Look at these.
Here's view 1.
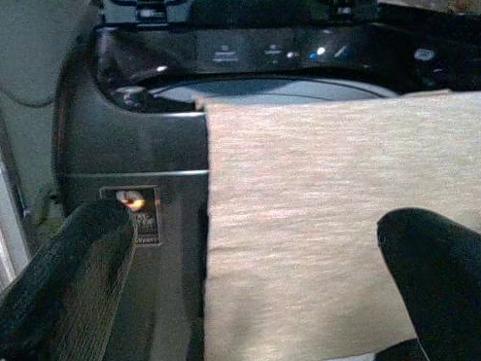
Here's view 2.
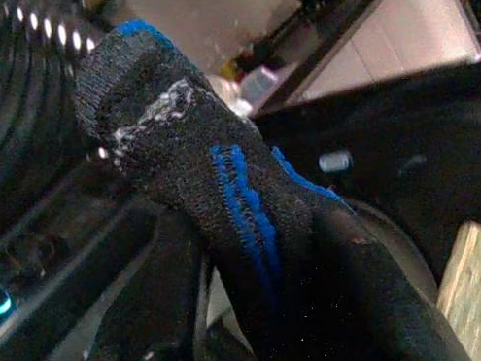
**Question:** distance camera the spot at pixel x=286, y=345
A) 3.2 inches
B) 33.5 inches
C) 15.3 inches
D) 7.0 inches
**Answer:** A) 3.2 inches

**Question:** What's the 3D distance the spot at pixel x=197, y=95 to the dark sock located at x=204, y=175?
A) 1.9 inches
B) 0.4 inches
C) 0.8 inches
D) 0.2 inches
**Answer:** C) 0.8 inches

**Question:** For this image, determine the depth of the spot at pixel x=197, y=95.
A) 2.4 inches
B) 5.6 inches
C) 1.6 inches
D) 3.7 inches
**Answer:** D) 3.7 inches

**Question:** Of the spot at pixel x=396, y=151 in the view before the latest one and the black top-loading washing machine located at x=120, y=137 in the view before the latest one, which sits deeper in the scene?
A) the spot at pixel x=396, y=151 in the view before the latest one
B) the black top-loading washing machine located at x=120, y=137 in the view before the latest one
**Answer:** A) the spot at pixel x=396, y=151 in the view before the latest one

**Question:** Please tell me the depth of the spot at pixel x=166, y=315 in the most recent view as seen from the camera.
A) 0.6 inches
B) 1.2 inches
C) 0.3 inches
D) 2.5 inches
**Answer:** D) 2.5 inches

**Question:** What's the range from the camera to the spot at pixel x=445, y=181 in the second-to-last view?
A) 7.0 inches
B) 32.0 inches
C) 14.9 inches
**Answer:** C) 14.9 inches

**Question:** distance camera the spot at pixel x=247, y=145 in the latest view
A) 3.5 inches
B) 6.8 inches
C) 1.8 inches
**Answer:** A) 3.5 inches

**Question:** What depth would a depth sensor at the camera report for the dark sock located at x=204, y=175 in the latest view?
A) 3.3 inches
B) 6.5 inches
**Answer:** A) 3.3 inches

